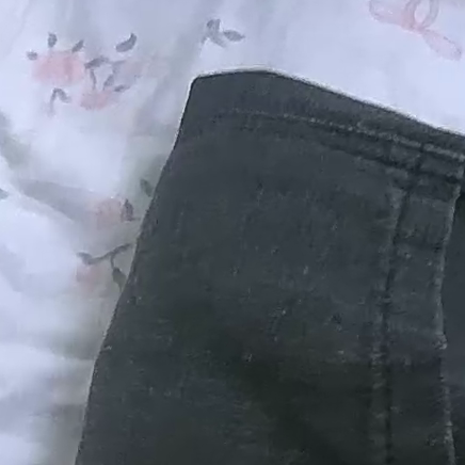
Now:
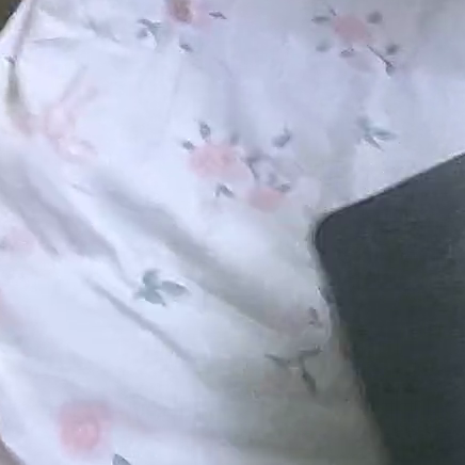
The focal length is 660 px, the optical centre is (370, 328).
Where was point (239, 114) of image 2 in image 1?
[87, 23]
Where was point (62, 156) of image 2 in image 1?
out of view
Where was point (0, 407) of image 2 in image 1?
out of view
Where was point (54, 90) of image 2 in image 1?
out of view
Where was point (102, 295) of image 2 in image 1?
out of view
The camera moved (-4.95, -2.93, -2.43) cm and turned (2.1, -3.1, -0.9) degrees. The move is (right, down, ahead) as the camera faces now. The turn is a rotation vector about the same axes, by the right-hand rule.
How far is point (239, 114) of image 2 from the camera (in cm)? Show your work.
Match in image 1: (87, 23)
Lens distortion: too large to triangulate
Depth by eye ≈ 28.0 cm
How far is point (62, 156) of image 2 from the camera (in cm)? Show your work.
Match in image 1: out of view, so can't triangulate
Depth by eye ≈ 24.8 cm
